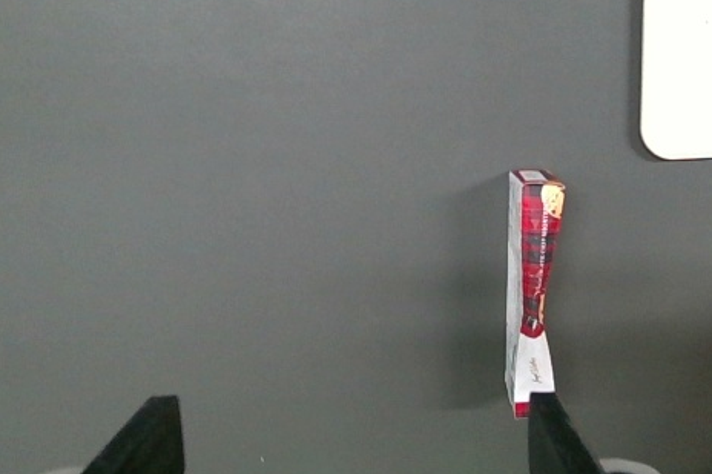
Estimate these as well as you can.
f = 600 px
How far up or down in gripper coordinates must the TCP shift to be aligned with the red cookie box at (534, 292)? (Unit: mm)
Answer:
Down 90 mm
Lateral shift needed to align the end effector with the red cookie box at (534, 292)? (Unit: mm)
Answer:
Right 143 mm
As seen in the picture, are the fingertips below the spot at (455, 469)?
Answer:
No
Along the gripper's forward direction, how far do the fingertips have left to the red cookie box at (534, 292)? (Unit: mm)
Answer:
371 mm
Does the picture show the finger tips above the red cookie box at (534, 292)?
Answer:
No
